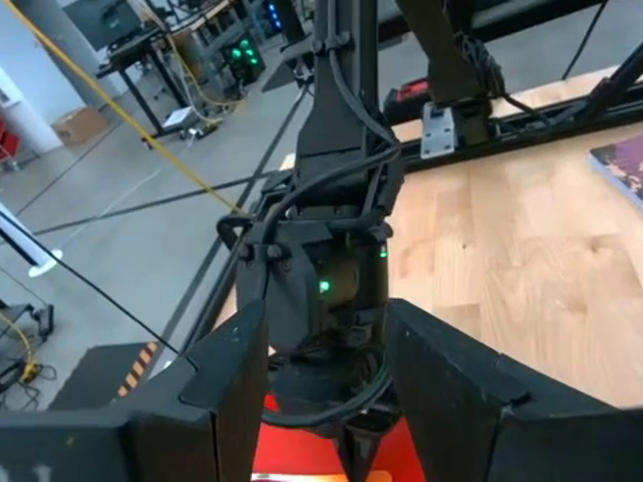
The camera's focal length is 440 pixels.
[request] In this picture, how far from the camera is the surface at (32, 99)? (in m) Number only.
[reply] 5.86
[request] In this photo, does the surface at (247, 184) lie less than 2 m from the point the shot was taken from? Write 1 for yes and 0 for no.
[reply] 0
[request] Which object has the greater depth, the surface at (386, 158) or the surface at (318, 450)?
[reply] surface at (318, 450)
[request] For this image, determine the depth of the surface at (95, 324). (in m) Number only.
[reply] 2.70
